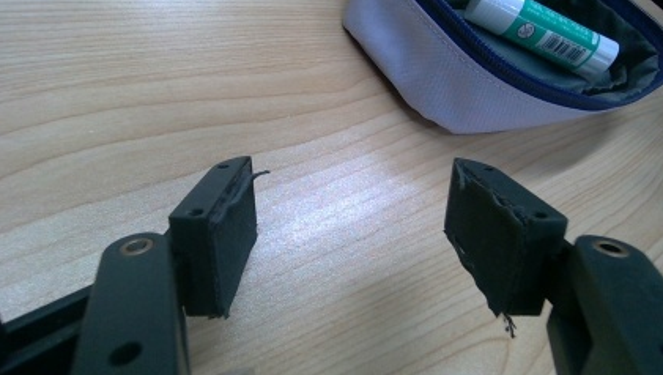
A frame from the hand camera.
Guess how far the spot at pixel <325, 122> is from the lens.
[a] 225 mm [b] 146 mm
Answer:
[b]
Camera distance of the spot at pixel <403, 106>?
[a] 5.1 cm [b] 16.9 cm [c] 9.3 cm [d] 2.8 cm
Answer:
[b]
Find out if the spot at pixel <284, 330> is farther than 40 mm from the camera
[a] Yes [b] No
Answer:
[a]
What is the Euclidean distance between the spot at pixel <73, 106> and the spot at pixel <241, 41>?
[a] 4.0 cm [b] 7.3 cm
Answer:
[b]
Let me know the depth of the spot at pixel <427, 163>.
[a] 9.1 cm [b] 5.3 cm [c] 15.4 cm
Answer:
[c]
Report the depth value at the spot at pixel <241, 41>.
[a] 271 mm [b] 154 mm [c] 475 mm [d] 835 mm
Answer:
[b]
